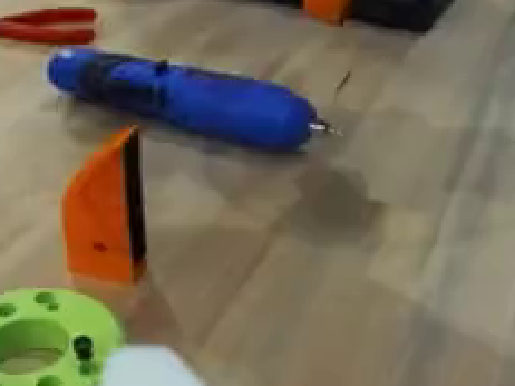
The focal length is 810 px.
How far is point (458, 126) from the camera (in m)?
0.635
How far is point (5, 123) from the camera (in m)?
0.588
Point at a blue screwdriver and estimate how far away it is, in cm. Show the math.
Position in the image: (181, 97)
Opposite edges: (46, 70), (323, 128)
Span in the image = sqrt((323 - 46)^2 + (128 - 70)^2) = 283 px
Real span: about 21.5 cm
Distance = focal length * real span / span in the image = 810 * 21.5 / 283 = 61.5 cm
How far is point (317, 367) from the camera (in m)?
0.406
